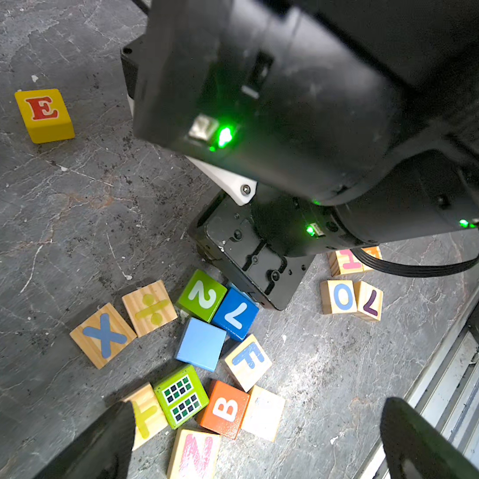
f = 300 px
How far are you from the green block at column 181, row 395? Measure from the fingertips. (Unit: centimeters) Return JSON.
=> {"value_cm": 12.7}
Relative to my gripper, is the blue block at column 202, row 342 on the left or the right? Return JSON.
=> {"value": "left"}
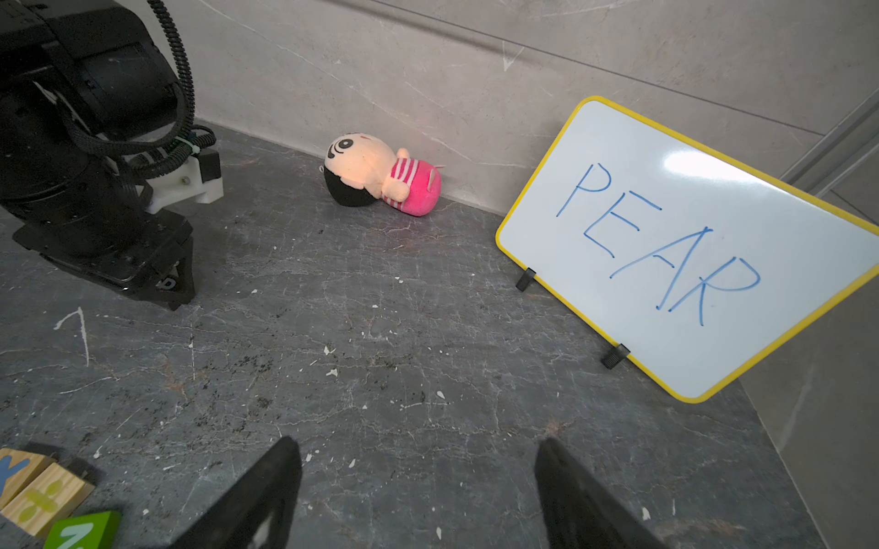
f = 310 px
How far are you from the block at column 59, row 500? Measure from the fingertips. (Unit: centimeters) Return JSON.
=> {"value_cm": 28.0}
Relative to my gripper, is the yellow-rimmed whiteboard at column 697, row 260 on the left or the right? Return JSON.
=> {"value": "right"}
